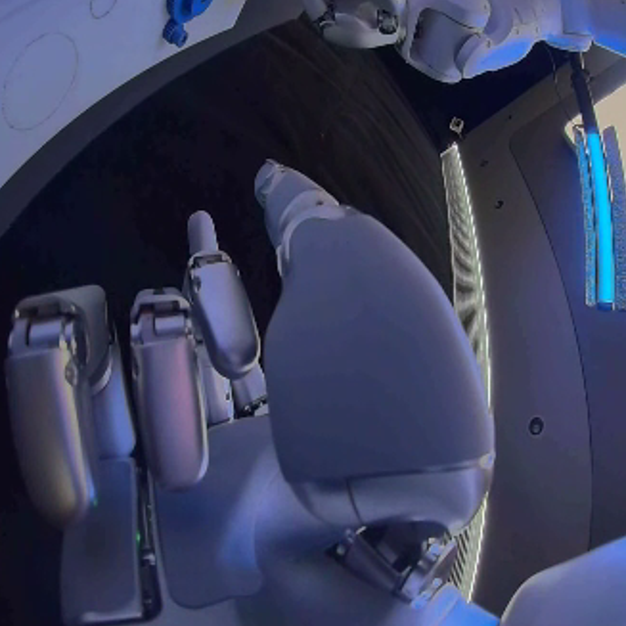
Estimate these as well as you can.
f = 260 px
1. As seen in the photo, which lies farther from the camera: point (125, 41) or point (471, 131)?
point (471, 131)
2. How long would a straight line from point (161, 92) to point (125, 41) be in inches? Number only.
6.6
3. Can you tell if point (161, 92) is more than 20 inches away from the camera?
No
4. Where along the depth axis is point (496, 219), counting from the camera in inches? Number only.
68.0
5. Does point (140, 43) lie farther from the camera than point (123, 27)?
Yes
